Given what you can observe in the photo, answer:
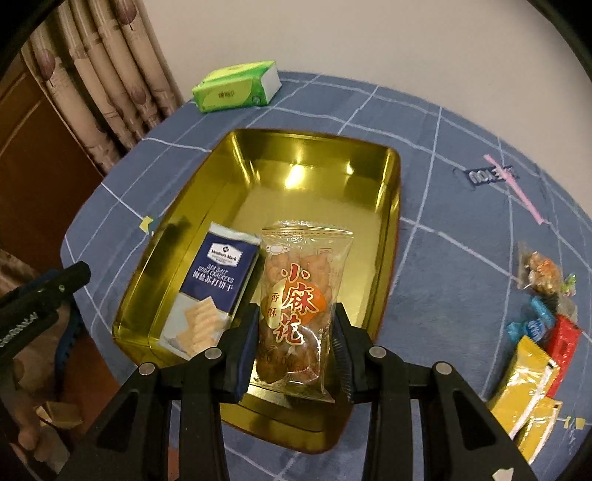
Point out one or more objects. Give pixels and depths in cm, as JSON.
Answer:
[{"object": "gold tin box", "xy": [385, 207], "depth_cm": 20.4}, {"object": "blue soda cracker pack", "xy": [211, 292], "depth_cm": 16.7}, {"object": "green tissue pack", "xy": [237, 87], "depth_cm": 29.0}]

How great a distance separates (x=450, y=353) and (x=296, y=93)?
1.393 ft

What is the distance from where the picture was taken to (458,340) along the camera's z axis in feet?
0.466

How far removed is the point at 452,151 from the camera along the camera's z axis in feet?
0.774

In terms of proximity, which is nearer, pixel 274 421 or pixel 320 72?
pixel 274 421

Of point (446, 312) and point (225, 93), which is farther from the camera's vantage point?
point (225, 93)

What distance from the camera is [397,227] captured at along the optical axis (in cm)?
13.8

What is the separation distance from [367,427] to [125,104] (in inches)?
38.44

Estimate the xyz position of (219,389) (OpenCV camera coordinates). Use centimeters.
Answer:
(-2.5, 4.6, 6.3)

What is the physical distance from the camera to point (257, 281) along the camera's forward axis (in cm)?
18.1

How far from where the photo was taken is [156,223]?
22.8 cm

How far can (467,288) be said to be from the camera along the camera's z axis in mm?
160

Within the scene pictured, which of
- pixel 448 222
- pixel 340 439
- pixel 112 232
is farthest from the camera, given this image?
pixel 112 232

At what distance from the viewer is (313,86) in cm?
34.3

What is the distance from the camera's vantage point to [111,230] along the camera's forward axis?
0.793 ft

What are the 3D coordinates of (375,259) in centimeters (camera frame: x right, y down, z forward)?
(6.8, 0.7, 18.3)

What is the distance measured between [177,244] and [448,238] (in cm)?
25.4

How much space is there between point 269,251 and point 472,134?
0.385 meters
